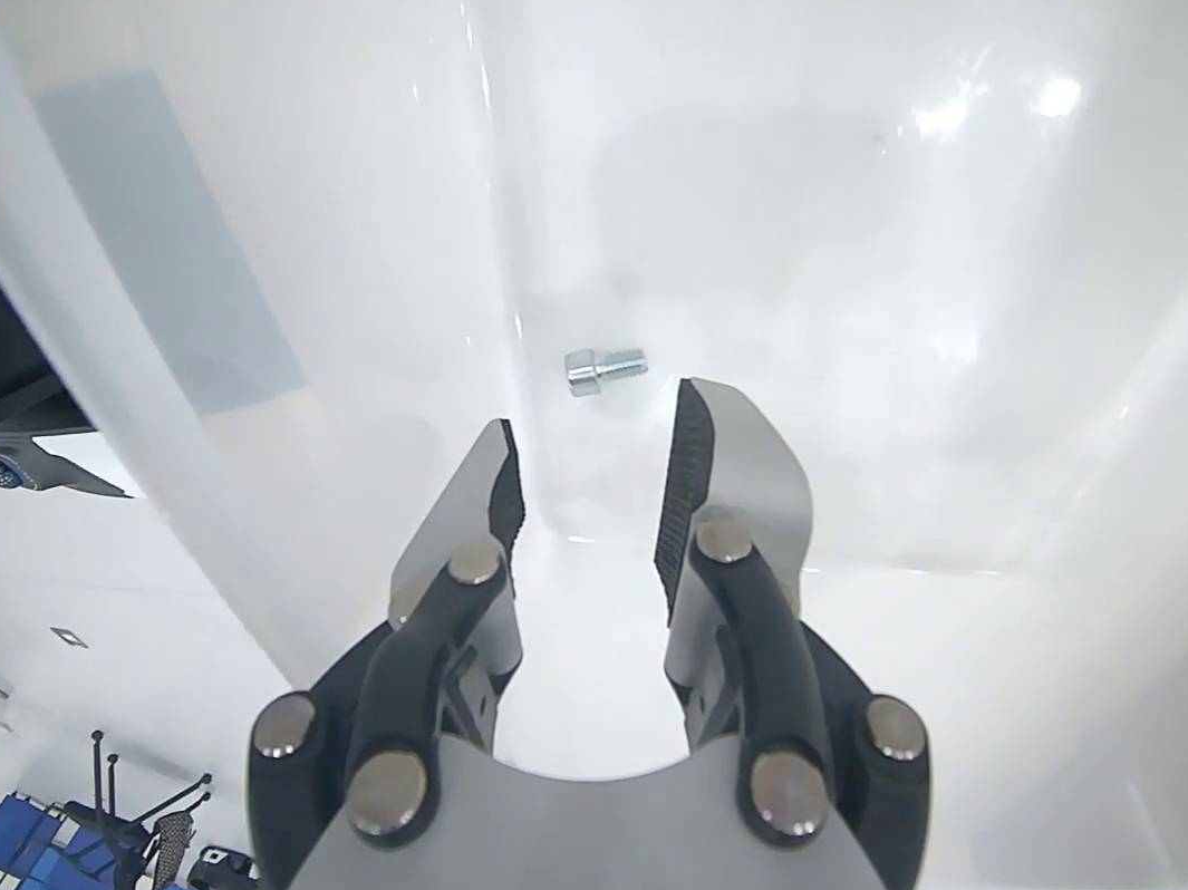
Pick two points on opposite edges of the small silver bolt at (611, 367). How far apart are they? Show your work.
True span ≈ 2.4 cm
Endpoints: (566, 376), (646, 361)
Span in the image = √((646 - 566)² + (376 - 361)²) = 81 px
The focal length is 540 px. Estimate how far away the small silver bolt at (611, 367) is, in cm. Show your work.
Distance = focal length × true span / span in the image = 540 × 2.4 / 81 = 16.0 cm
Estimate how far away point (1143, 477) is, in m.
0.152
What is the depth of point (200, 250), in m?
0.155
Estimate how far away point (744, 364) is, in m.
0.153
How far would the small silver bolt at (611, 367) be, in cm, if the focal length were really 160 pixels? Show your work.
Distance = focal length × true span / span in the image = 160 × 2.4 / 81 = 4.7 cm
